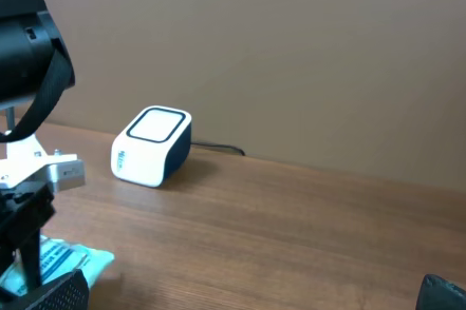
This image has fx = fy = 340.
Question: Can you estimate how wide the white barcode scanner actually is, in cm? Reply in plain English.
Answer: Approximately 10.9 cm.

Question: Identify the one closer to the camera: the teal wipes pack or the white barcode scanner. Reply in plain English.
Answer: I'd say the teal wipes pack.

Question: What is the distance between the teal wipes pack @ x=67, y=256 and the white barcode scanner @ x=151, y=146, measured point to point, in cm? Reply in plain English.
Answer: I'd say 22.2 cm.

